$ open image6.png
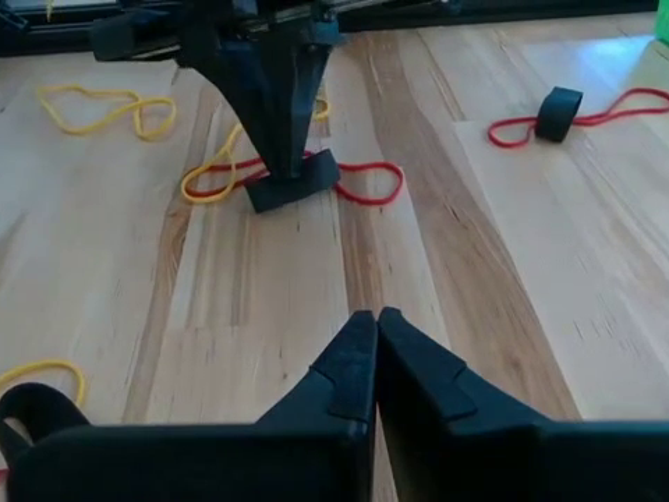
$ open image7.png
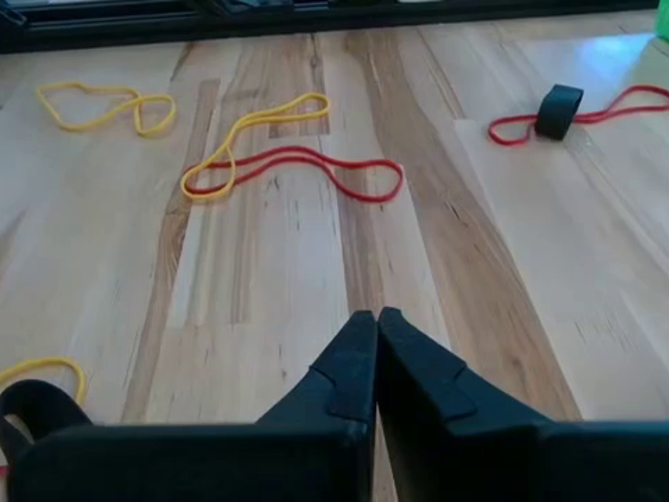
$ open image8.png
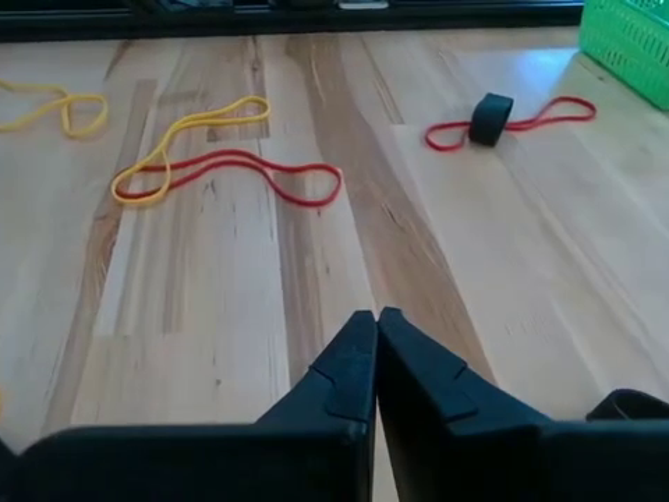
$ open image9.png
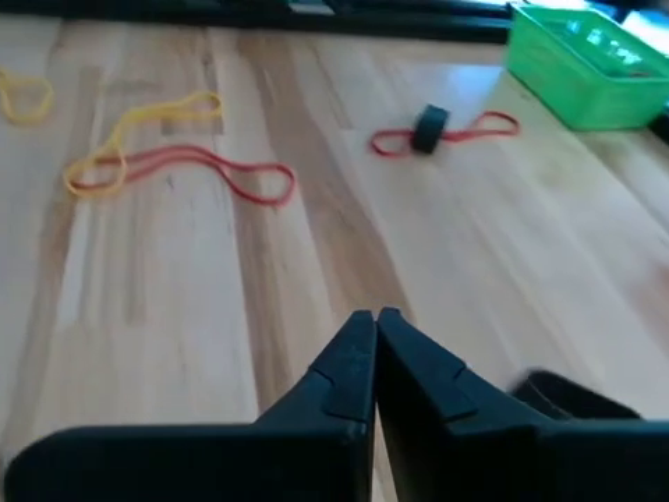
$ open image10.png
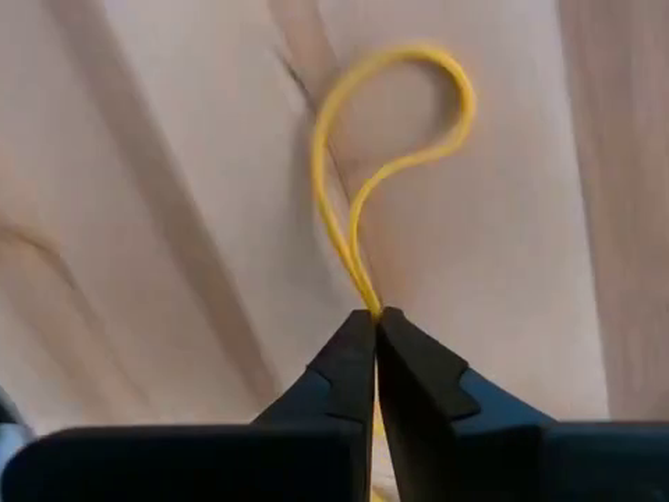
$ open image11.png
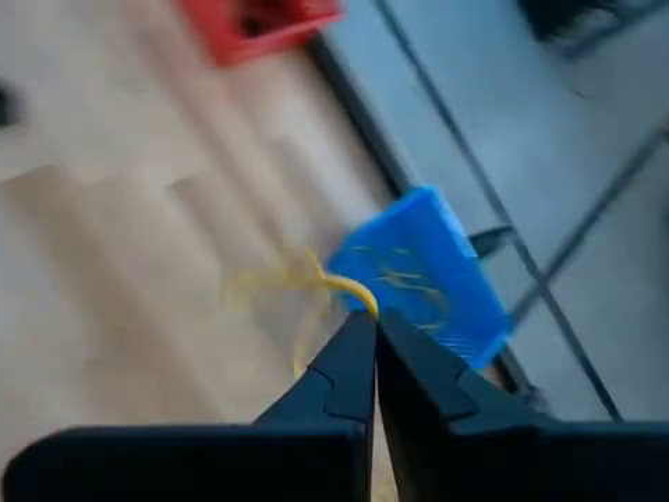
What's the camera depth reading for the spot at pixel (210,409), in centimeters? 30.6 centimetres.
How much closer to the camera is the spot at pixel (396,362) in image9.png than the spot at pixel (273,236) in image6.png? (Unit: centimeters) 17.6 centimetres.
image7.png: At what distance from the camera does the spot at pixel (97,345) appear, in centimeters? 20.9 centimetres.
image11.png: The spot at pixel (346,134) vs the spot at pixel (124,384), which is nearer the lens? The spot at pixel (124,384).
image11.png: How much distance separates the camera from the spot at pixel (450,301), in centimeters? 42.8 centimetres.
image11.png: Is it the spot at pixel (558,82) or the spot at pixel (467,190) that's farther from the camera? The spot at pixel (558,82).
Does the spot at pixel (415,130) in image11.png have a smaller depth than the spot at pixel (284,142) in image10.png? No.
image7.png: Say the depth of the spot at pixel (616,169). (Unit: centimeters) 28.0 centimetres.
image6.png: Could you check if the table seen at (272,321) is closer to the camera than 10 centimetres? No.
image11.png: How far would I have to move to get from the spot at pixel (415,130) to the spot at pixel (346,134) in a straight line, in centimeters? 140.3 centimetres.
